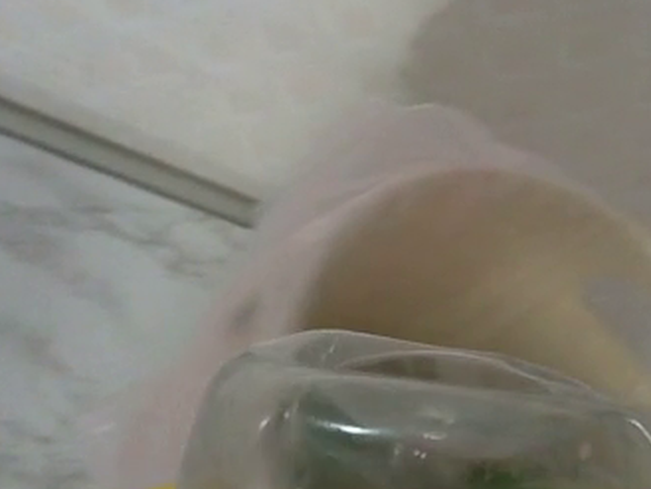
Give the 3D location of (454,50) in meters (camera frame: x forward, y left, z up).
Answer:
(0.494, -0.083, 0.124)

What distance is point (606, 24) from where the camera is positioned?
46.1cm

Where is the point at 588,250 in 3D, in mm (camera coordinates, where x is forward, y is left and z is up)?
(348, -122, -3)

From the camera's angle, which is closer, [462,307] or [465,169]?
[465,169]

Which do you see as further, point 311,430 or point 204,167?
point 204,167

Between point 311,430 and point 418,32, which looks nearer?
point 311,430

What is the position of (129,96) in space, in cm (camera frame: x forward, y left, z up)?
(57.0, 13.5, 10.3)

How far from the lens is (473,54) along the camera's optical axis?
495 millimetres

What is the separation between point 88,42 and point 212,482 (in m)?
0.507

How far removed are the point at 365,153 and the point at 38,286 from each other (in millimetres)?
303

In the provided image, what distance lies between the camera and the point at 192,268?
1.893ft

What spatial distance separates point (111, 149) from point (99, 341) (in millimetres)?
156

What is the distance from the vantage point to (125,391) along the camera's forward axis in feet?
1.669

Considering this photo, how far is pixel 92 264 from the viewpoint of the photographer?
54.2 centimetres

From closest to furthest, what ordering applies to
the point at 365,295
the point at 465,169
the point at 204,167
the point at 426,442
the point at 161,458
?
1. the point at 426,442
2. the point at 161,458
3. the point at 465,169
4. the point at 365,295
5. the point at 204,167

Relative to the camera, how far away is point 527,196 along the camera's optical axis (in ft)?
1.051

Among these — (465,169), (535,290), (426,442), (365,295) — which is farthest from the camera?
(535,290)

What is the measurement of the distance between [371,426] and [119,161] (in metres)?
0.558

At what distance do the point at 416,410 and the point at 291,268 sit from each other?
172 mm

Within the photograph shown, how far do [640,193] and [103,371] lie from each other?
41.0cm

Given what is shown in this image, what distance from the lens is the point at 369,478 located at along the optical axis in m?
0.064

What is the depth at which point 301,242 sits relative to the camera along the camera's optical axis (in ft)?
0.804

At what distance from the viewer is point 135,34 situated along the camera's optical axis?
0.523 metres
